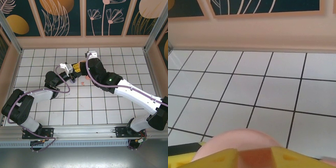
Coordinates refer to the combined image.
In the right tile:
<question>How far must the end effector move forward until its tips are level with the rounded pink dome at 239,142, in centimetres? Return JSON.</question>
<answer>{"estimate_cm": 0.6}</answer>
